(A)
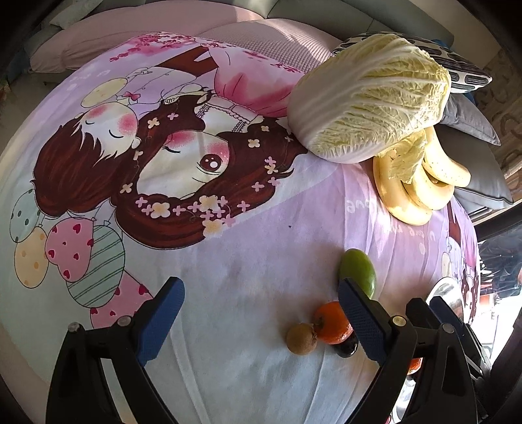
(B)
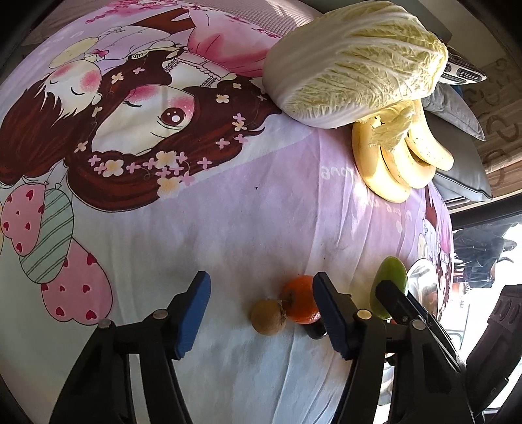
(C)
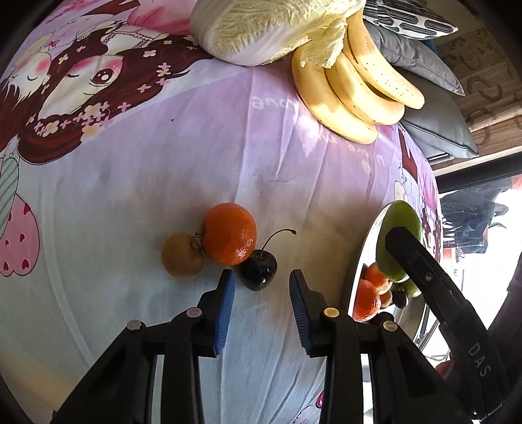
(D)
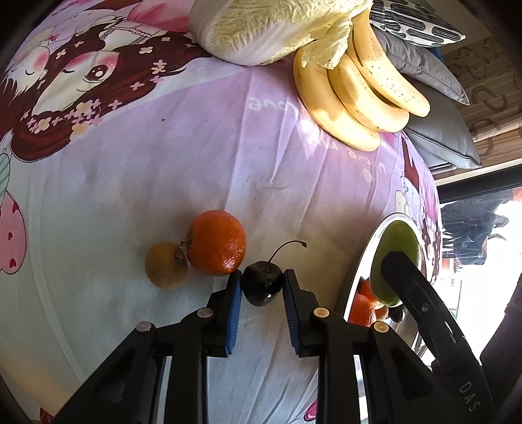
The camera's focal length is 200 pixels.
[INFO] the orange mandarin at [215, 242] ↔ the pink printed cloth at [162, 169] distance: 6 cm
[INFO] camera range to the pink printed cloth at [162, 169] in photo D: 11 cm
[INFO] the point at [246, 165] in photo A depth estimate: 18 cm
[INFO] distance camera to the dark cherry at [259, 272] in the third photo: 12 cm
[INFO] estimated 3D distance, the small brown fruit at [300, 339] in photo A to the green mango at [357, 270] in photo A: 7 cm
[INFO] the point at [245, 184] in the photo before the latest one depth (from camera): 14 cm
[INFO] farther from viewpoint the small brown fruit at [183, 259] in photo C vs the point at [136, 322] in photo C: the small brown fruit at [183, 259] in photo C
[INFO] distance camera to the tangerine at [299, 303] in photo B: 13 cm
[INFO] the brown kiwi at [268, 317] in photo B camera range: 12 cm
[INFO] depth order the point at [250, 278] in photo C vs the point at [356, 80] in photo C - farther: the point at [356, 80] in photo C
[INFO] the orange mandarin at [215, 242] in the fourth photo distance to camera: 10 cm
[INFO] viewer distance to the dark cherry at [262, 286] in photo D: 11 cm
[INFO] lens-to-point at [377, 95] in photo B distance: 11 cm
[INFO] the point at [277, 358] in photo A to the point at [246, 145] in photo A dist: 20 cm
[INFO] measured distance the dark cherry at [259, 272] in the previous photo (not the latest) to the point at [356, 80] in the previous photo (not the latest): 20 cm
